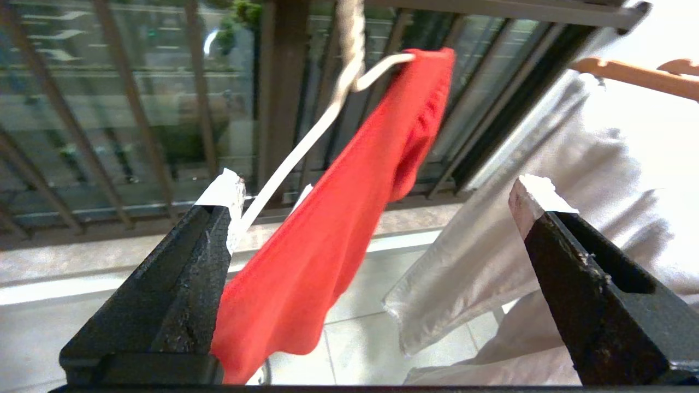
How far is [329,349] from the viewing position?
1.214 metres

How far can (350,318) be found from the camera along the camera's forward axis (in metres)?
1.285

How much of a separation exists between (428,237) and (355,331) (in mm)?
462

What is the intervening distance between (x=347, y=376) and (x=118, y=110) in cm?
102.3

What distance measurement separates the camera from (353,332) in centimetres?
126.2

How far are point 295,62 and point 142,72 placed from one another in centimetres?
29.5

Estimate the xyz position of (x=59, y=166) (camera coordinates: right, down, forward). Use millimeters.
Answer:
(-706, -78, 836)

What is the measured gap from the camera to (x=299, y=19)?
0.634m

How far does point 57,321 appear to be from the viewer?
3.923ft

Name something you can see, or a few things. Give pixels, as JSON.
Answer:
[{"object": "white wire hanger", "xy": [306, 148]}]

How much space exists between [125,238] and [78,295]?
35.4 cm

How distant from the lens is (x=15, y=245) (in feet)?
3.293

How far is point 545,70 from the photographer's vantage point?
0.973 m

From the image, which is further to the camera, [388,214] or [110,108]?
[388,214]

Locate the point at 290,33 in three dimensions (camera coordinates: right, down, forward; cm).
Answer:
(-11.6, -30.9, 65.5)

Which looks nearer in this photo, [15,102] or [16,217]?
[15,102]

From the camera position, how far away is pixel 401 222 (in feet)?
4.243

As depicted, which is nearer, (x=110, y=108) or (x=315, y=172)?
(x=110, y=108)
